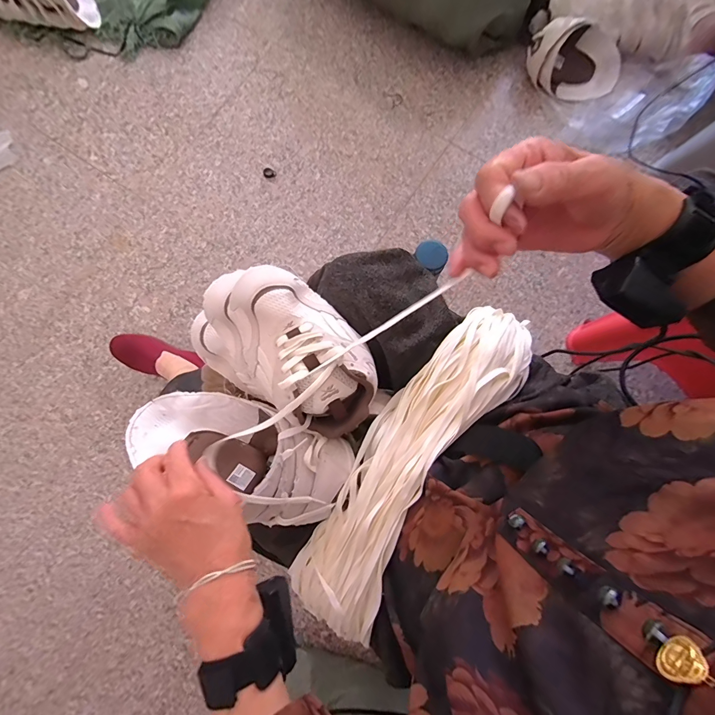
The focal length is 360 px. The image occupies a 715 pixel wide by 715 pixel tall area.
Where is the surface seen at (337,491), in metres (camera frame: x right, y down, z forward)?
(-0.023, 0.158, 0.429)

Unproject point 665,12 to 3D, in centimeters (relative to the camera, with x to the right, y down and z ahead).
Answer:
(80.1, -89.5, 94.1)

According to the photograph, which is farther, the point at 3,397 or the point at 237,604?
the point at 3,397

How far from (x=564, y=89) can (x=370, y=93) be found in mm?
530

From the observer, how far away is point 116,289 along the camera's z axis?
913 mm

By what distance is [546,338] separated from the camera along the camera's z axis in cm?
89.2

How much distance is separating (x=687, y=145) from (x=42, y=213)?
64.55 inches

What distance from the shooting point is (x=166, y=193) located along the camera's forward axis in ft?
3.158

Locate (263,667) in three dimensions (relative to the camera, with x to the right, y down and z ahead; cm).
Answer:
(-6.9, 22.7, 26.5)

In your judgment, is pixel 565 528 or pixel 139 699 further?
pixel 139 699

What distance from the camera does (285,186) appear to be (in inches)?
38.00

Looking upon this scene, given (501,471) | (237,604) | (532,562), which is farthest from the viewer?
(501,471)

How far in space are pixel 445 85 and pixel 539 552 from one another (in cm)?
120.4

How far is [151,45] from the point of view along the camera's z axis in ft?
3.376

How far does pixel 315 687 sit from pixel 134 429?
25.67 inches

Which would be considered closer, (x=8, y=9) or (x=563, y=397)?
(x=563, y=397)

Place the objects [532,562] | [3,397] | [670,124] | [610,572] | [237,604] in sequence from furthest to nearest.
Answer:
[670,124]
[3,397]
[237,604]
[532,562]
[610,572]

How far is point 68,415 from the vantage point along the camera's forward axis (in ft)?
2.807

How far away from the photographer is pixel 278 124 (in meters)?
0.996

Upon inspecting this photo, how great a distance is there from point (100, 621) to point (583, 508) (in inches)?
39.13

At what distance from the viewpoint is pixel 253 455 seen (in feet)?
1.529

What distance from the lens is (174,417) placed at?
0.461m

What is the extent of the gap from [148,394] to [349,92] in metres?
0.974
